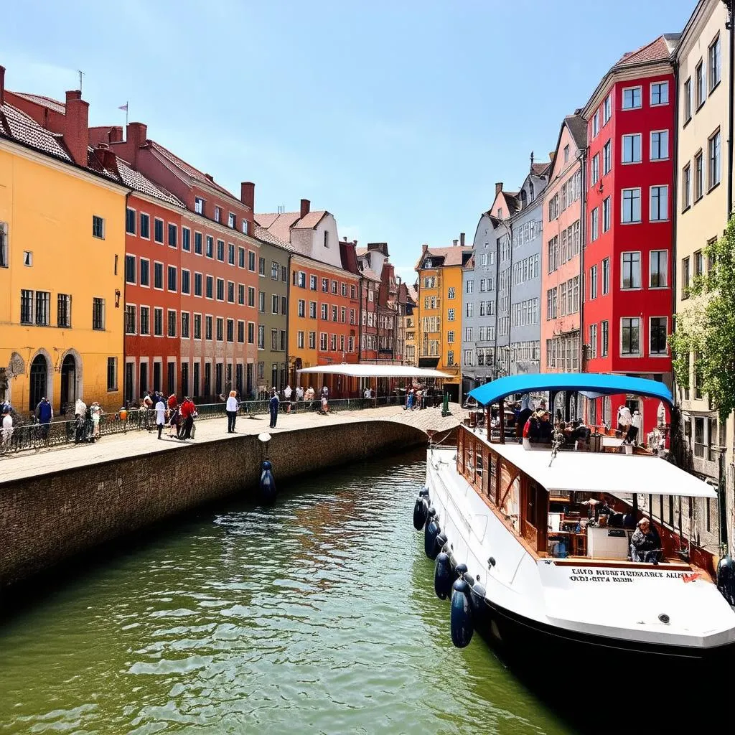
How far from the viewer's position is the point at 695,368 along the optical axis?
18.0m

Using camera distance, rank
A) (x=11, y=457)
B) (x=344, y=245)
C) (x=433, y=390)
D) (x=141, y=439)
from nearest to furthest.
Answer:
(x=11, y=457)
(x=141, y=439)
(x=433, y=390)
(x=344, y=245)

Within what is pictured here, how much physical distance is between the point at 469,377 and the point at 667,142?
4345 centimetres

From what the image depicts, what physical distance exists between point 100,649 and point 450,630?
20.8 ft

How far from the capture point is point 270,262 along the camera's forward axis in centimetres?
5991

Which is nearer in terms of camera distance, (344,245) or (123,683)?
(123,683)

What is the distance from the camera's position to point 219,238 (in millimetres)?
51625

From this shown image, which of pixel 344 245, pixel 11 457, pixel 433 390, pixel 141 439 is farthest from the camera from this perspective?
pixel 344 245

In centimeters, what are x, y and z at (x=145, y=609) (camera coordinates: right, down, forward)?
(-461, 501, 1636)

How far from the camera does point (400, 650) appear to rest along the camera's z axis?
14.3 m

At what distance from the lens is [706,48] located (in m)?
26.3

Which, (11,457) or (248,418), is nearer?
(11,457)

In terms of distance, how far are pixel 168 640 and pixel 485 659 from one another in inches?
229

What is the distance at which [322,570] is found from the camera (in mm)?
19484

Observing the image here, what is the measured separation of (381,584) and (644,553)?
785cm

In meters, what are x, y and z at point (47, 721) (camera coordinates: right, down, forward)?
(-4.61, 5.09, 11.34)

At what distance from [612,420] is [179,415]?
18.4m

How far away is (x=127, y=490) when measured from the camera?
70.5 ft

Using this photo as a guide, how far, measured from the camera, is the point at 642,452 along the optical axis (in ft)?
50.4

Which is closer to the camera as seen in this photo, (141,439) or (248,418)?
(141,439)

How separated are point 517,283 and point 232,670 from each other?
50.9 m

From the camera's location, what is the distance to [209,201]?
165 feet

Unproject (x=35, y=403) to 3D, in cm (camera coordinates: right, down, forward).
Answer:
(-1398, 150, 3319)
